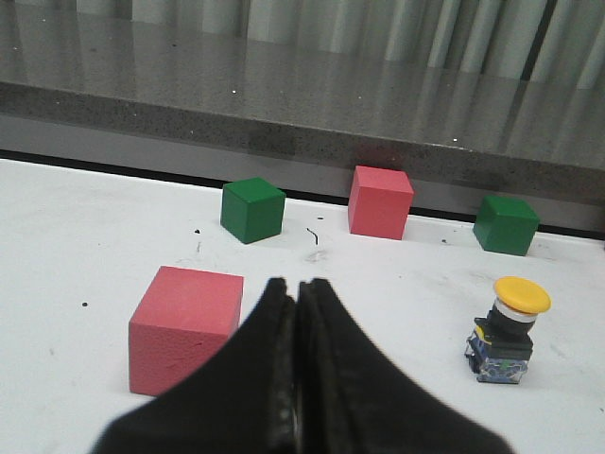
- open gripper how much for the green cube at pixel (252, 211) (centimeters)? Round it.
- 6 centimeters
- The pink cube at pixel (184, 326) is how far from the camera (centimeters)? Round it.
- 27 centimeters
- The button or the white bench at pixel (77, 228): which one is nearer the camera?
- the button
